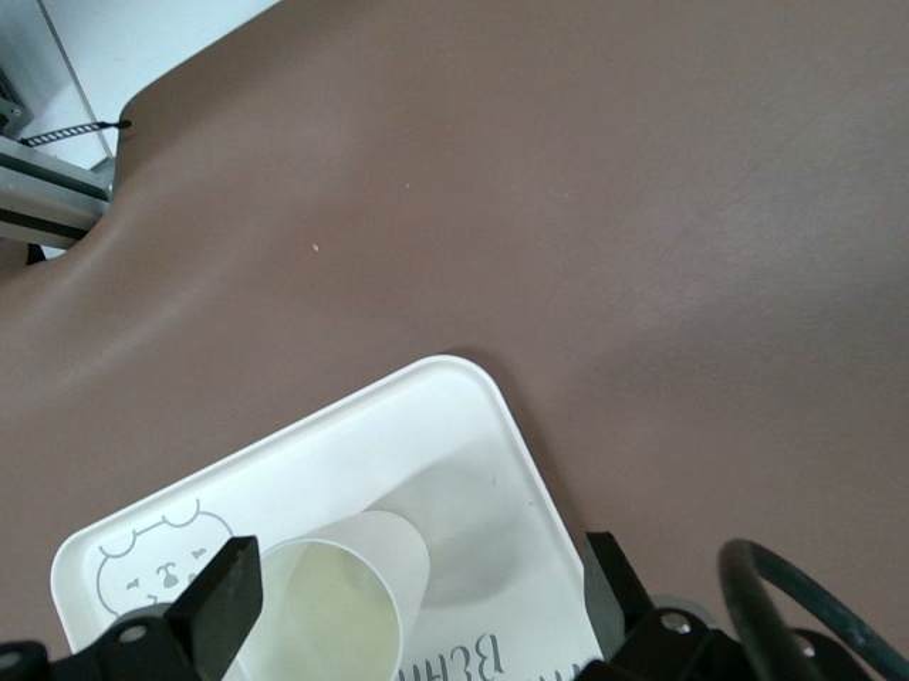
The camera sees the cup at a depth of 29.5 cm.
To center the cup on the tool axis, the gripper moves 5.0 cm to the left and 8.6 cm down.
